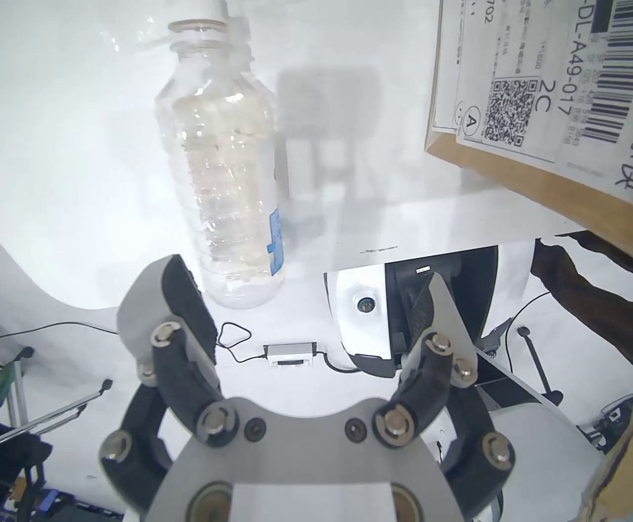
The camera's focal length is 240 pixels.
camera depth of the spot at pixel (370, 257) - 24.0 centimeters
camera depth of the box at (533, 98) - 8.6 centimeters
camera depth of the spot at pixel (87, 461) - 207.8 centimeters
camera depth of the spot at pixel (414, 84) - 15.6 centimeters
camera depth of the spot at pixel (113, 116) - 15.4 centimeters
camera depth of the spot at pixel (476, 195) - 20.6 centimeters
